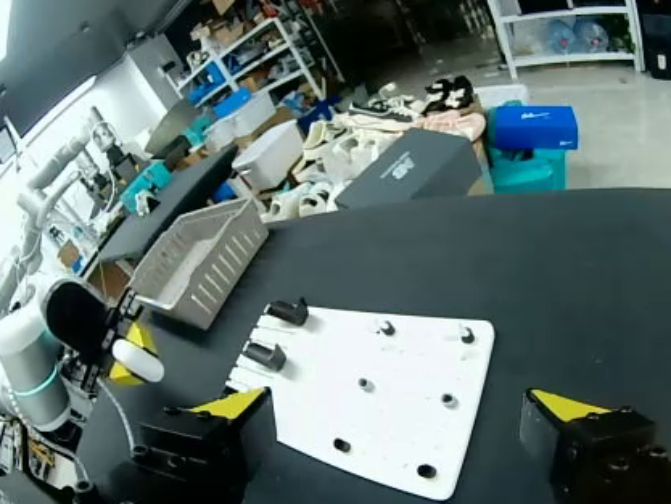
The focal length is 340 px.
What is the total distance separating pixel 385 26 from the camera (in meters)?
3.873

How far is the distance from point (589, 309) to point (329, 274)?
0.316 m

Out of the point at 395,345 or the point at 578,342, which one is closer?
the point at 578,342

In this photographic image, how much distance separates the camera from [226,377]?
41.5 cm

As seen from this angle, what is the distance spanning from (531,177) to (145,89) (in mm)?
5205

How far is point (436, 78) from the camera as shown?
10.052 ft

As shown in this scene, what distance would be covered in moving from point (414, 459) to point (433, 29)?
4.509 meters

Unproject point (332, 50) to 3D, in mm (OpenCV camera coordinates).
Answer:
(-133, -2292, 3405)

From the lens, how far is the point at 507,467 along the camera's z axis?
0.185 meters

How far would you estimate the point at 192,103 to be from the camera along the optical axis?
4328mm

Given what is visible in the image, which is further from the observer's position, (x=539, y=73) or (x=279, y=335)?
(x=539, y=73)

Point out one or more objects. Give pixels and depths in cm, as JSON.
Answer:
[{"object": "board", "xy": [378, 404], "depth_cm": 27.2}, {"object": "stands", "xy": [266, 353], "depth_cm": 35.8}, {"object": "basket", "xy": [208, 260], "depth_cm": 52.1}]

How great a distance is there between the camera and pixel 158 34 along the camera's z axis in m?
4.030

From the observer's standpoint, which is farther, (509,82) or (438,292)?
(509,82)

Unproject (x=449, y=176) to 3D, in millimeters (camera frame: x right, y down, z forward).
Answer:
(265, -182, 756)

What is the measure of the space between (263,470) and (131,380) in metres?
0.158

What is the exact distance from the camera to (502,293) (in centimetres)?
29.1

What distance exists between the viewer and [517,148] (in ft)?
3.650
